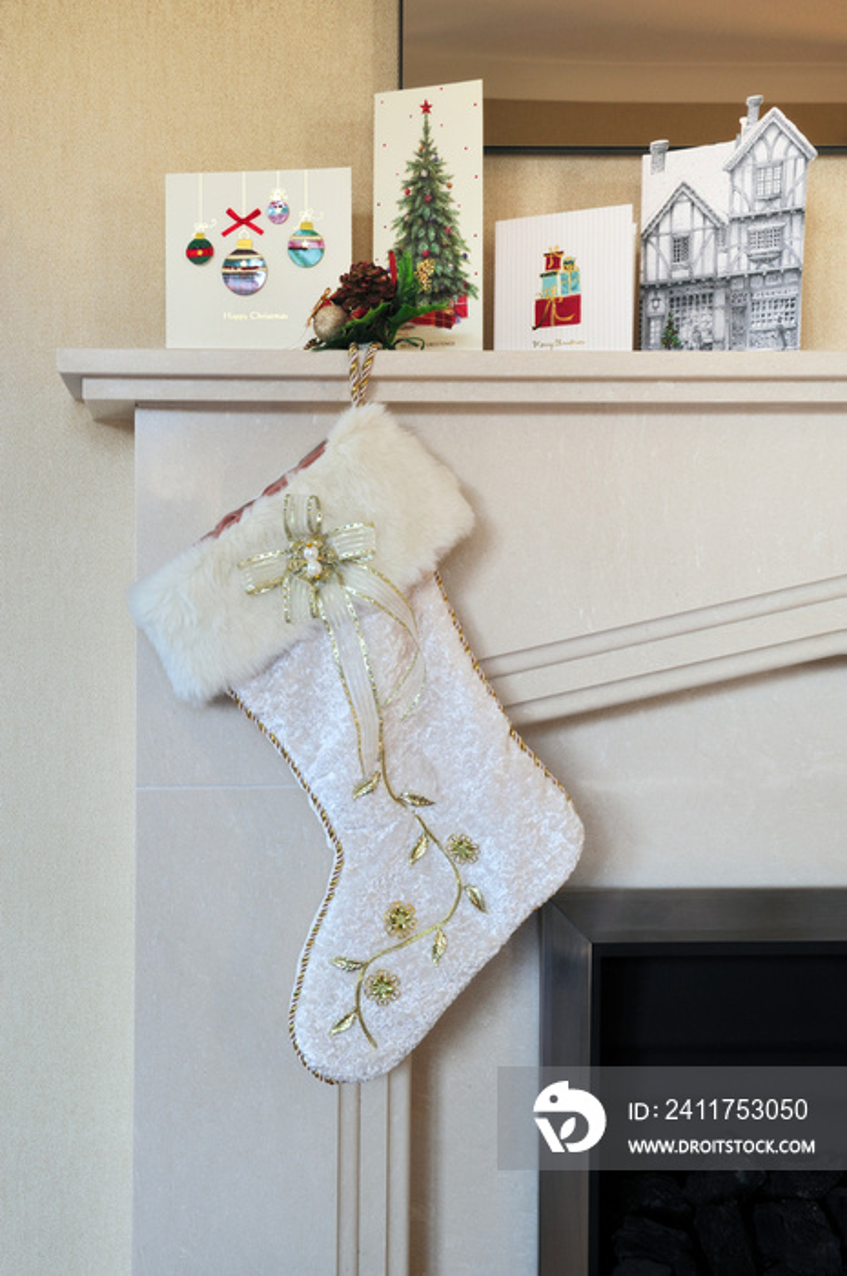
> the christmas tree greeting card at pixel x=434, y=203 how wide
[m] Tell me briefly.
0.09 metres wide.
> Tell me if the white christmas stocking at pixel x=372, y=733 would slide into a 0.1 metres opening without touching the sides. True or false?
false
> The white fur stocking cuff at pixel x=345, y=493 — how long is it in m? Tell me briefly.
0.25 metres end to end.
